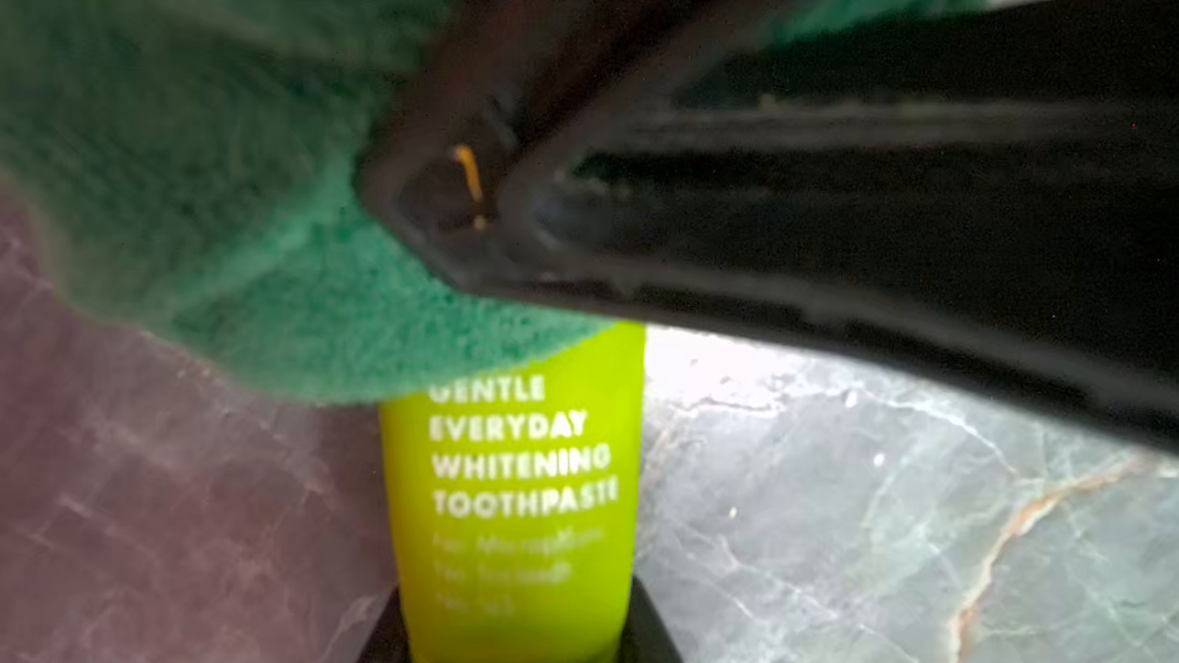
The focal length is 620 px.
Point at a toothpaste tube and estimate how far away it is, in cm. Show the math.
Pixel: (515, 523)
Edges: (397, 568), (632, 568)
Size in the image = 632 - 397 = 235 px
Real size ≈ 2.9 cm
Distance from the camera = focal length · real size / size in the image = 620 · 2.9 / 235 = 7.7 cm
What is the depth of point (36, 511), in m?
0.093
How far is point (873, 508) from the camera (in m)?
0.100
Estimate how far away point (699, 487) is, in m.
0.098
